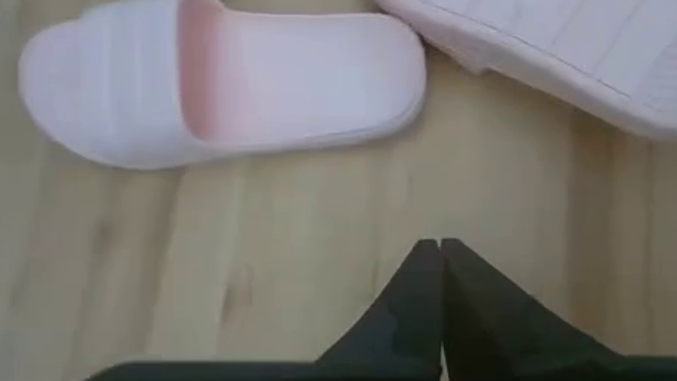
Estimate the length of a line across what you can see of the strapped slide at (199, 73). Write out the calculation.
Real size ≈ 24.4 cm
Endpoints: (23, 96), (420, 45)
Size in the image = √((420 − 23)² + (96 − 45)²) = 400 px
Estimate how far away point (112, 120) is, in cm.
26.7
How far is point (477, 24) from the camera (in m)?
0.263
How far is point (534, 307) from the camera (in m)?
0.072
